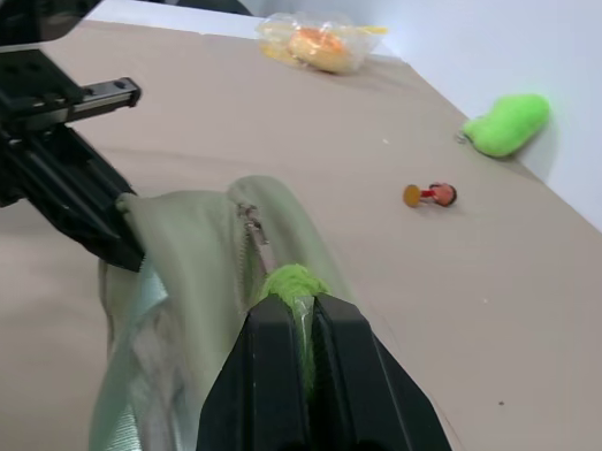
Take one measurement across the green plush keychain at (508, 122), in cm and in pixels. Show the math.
True span: about 6.7 cm
Edge pixels: (495, 104), (524, 143)
Apparent span = sqrt((524 - 495)^2 + (143 - 104)^2) = 49 px
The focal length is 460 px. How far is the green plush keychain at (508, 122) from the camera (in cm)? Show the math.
Depth = focal length * true span / apparent span = 460 * 6.7 / 49 = 62.9 cm
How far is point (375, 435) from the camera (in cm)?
6.0
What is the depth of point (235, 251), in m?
0.131
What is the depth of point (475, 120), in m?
0.665
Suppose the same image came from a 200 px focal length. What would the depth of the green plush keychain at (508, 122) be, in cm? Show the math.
Depth = focal length * true span / apparent span = 200 * 6.7 / 49 = 27.3 cm
